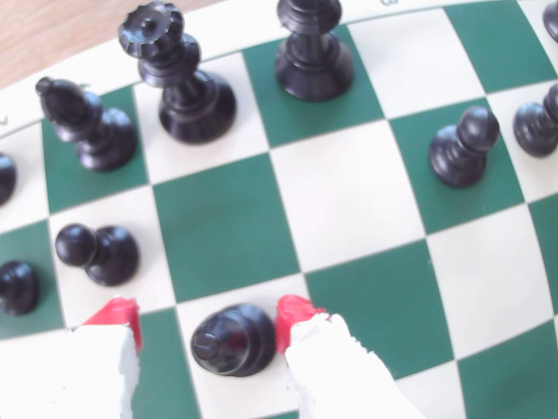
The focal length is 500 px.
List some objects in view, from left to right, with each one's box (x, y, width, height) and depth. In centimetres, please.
- black chess pawn: [36, 77, 102, 94]; 14.6 cm
- black chess pawn: [55, 224, 85, 63]; 13.8 cm
- black chess pawn: [119, 1, 118, 143]; 14.1 cm
- black chess pawn: [190, 304, 86, 72]; 10.5 cm
- black chess pawn: [429, 106, 71, 81]; 12.5 cm

